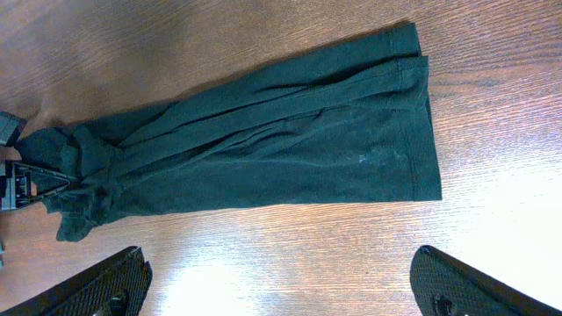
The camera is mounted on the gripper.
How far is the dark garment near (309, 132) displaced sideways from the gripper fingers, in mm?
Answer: Right 31 millimeters
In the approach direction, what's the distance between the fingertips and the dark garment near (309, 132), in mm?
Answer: 209 millimeters
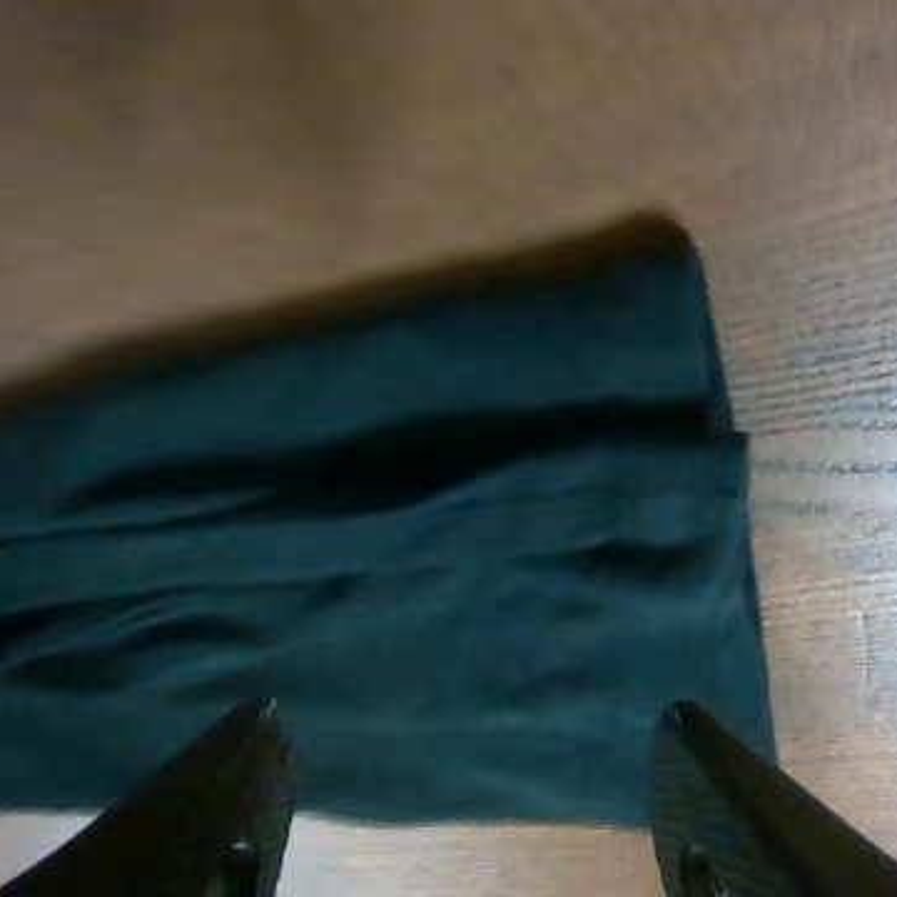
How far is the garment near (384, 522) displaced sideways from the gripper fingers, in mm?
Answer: Left 20 millimeters
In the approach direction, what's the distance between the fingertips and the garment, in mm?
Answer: 95 millimeters
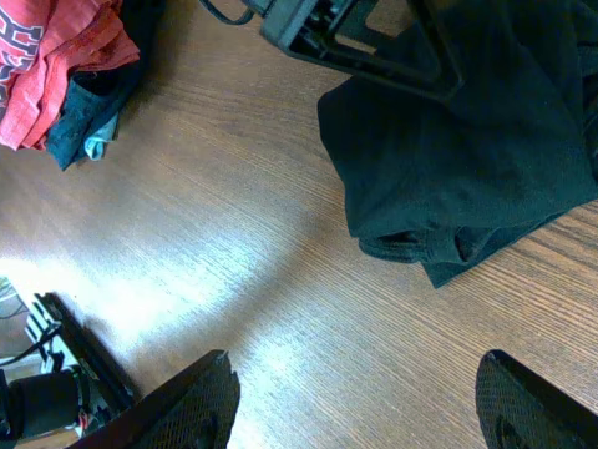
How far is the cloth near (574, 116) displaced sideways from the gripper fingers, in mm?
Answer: Right 105 millimeters
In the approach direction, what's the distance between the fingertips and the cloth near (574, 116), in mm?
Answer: 124 millimeters
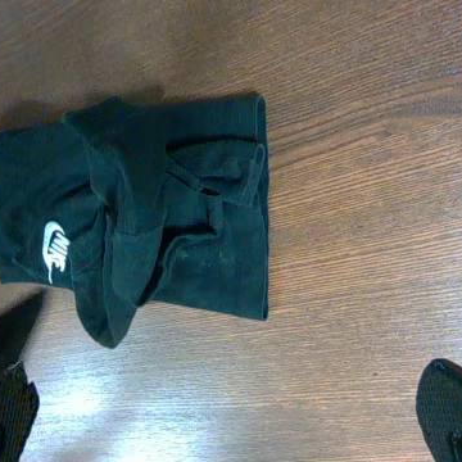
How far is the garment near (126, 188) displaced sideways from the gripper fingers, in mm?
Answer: Left 61 millimeters
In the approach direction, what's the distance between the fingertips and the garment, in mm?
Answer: 174 millimeters
